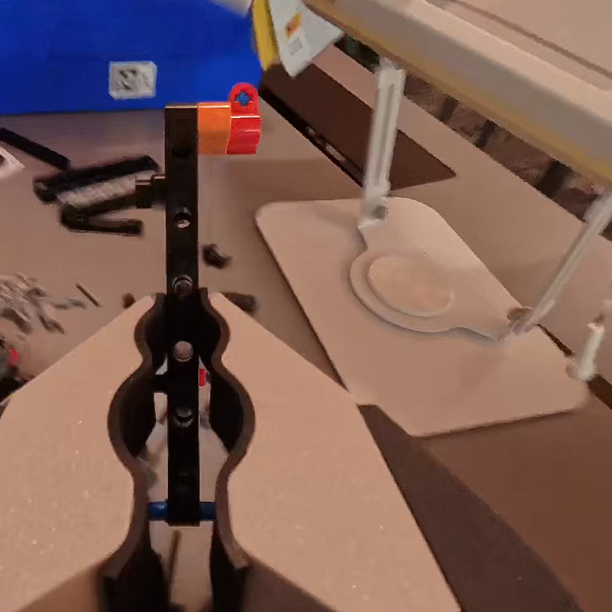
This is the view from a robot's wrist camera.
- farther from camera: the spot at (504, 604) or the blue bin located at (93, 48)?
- the blue bin located at (93, 48)
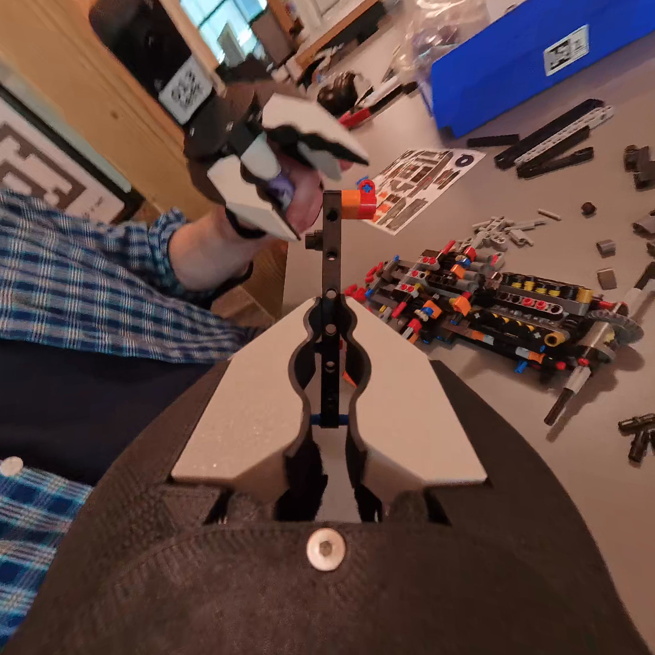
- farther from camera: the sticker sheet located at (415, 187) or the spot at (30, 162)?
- the spot at (30, 162)
